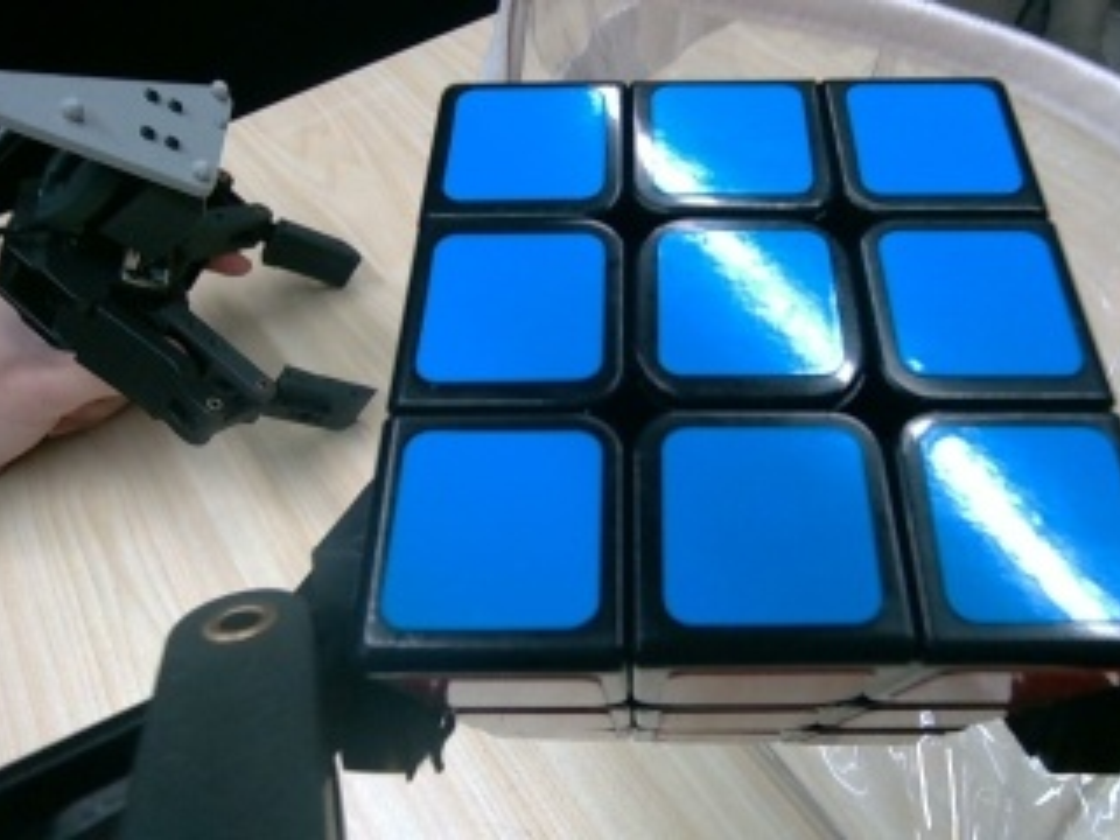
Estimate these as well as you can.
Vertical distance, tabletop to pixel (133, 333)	80 mm
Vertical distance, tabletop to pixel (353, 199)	0 mm
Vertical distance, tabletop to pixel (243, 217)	51 mm
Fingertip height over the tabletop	179 mm
